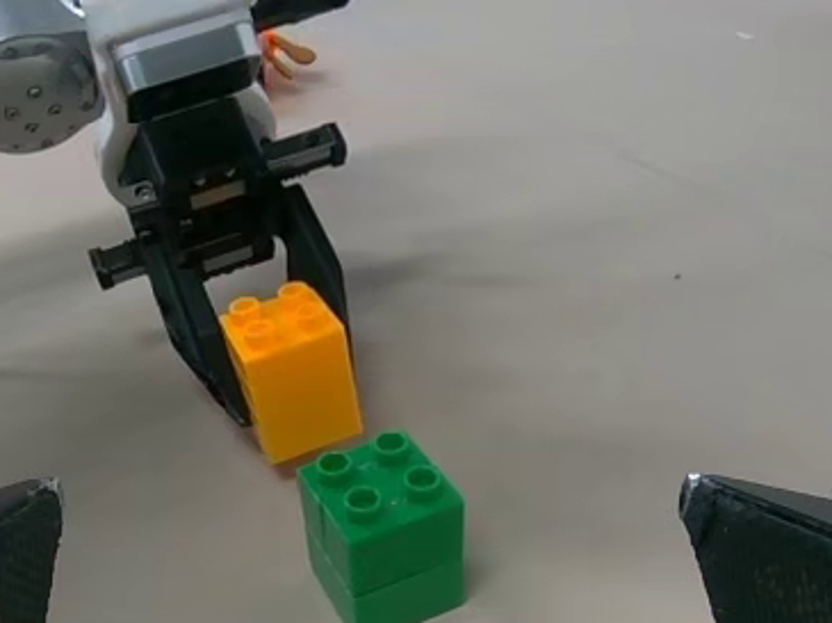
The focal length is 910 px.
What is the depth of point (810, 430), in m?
0.26
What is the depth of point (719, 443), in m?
0.26
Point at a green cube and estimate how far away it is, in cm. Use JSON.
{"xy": [381, 512], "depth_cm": 20.4}
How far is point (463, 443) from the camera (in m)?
0.27
